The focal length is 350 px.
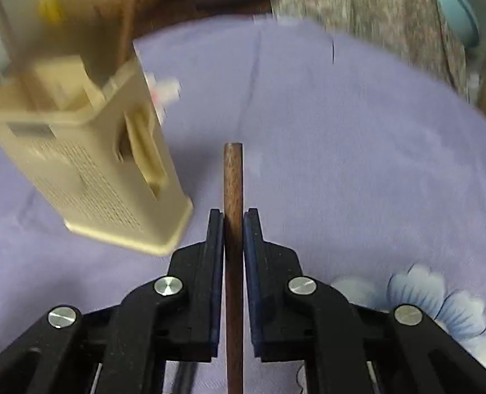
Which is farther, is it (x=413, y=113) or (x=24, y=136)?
(x=413, y=113)

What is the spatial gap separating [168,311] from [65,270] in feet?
0.880

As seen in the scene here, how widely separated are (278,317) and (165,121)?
0.371 metres

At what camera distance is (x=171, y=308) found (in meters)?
0.075

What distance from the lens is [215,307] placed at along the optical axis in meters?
0.076

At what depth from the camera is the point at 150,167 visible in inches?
9.44

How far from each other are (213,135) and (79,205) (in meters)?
0.170

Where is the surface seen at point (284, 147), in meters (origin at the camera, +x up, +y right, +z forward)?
(0.049, 0.042, 0.343)

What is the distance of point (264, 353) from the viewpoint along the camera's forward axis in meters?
0.071

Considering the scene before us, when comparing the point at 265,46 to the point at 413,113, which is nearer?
the point at 413,113

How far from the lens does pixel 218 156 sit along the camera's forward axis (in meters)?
0.353

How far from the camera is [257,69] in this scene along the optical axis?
43.8 centimetres

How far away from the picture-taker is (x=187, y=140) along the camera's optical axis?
379 mm

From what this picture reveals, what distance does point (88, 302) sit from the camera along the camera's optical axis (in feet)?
0.878

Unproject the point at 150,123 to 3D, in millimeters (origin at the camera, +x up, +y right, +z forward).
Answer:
(50, -64, 230)

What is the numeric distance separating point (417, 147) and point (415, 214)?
3.14 inches

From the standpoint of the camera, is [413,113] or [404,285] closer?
[404,285]

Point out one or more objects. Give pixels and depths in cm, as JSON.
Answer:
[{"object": "single brown wooden chopstick", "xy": [233, 180], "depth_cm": 12.5}]
